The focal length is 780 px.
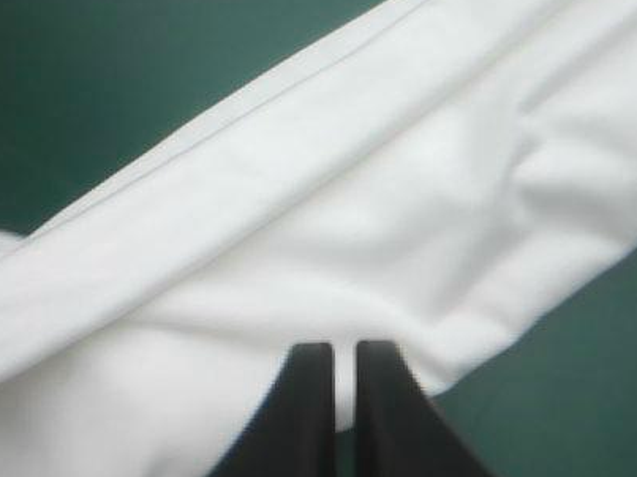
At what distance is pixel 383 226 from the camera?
30.1cm

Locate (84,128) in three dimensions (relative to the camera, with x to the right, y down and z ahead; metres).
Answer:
(-0.099, -0.047, 0.333)

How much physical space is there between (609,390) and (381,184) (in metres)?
0.119

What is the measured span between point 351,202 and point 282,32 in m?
0.086

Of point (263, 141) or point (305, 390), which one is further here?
point (263, 141)

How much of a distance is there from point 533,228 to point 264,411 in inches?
9.22

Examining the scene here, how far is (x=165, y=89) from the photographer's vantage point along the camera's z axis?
333 mm

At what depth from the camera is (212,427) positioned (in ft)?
0.991

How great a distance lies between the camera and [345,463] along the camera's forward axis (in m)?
0.304

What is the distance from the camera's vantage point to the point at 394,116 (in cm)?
31.2

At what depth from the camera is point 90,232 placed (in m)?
0.312

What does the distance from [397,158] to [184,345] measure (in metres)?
0.111

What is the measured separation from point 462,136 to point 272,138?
76mm

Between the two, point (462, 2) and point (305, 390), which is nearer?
point (305, 390)

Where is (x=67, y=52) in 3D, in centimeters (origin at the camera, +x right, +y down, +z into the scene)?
(-10.9, -8.1, 33.9)

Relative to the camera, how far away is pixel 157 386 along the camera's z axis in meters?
0.303

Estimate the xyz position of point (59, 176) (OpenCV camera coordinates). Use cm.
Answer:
(-10.8, -2.6, 33.0)

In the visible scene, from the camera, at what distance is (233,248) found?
0.309m

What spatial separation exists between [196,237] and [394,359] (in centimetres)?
20.8

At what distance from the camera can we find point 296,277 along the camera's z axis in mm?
307

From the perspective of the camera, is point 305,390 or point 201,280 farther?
point 201,280
